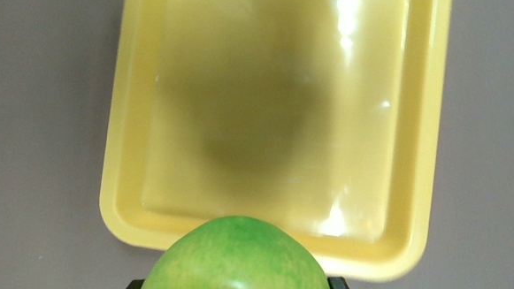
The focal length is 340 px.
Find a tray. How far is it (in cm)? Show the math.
Location: (278, 95)
Endpoints: (114, 85), (438, 117)
Apparent span = sqrt((438 - 114)**2 + (117 - 85)**2) = 326 px
Real span ~ 26.1 cm
Distance = focal length * real span / apparent span = 340 * 26.1 / 326 = 27.2 cm
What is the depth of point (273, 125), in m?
0.299
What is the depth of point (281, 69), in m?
0.301
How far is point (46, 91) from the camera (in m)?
0.324
